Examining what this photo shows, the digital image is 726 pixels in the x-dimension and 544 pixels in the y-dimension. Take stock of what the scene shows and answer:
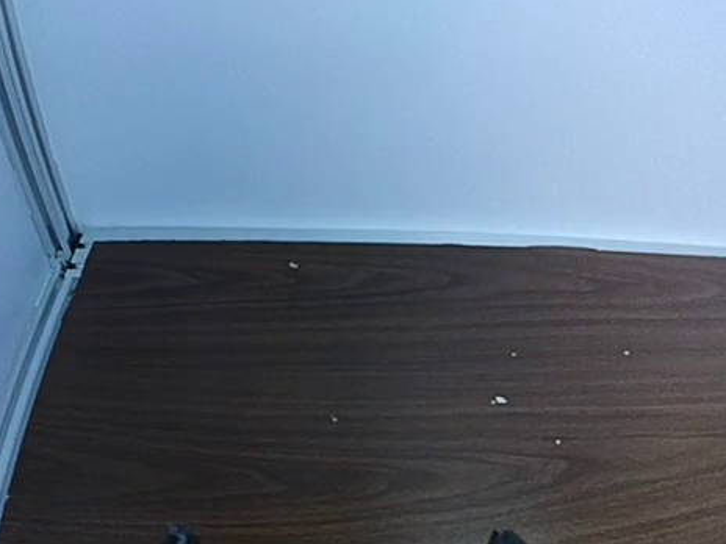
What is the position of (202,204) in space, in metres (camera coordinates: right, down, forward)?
(-0.156, -0.067, 0.495)

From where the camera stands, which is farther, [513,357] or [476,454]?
[513,357]

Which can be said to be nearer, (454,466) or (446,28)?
(454,466)

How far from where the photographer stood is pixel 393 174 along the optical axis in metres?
0.49

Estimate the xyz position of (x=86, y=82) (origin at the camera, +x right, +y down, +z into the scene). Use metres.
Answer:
(-0.235, -0.165, 0.390)

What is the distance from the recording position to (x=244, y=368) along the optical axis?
15.31 inches

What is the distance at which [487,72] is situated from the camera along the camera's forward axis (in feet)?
1.37

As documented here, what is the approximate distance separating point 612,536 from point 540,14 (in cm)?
40.0

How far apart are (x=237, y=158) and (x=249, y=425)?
0.24m

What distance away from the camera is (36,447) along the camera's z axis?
0.32m

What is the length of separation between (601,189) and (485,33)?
217 mm

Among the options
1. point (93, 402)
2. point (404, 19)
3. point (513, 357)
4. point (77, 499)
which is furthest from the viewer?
point (513, 357)

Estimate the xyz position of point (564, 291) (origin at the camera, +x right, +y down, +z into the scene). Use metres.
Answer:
(0.191, 0.018, 0.476)

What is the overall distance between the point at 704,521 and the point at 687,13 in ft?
1.39

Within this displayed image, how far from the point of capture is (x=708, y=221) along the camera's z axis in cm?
54.3

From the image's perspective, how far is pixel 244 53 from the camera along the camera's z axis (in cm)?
39.2

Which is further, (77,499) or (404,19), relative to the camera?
(404,19)

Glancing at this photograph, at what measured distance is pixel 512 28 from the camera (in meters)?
0.39

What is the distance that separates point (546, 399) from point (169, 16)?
42.1 centimetres

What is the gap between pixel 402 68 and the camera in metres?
0.41

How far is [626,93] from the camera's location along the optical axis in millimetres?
430

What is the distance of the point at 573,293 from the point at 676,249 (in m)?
0.19

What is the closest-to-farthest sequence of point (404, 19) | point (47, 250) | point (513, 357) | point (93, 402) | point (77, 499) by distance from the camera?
point (77, 499) < point (93, 402) < point (404, 19) < point (513, 357) < point (47, 250)
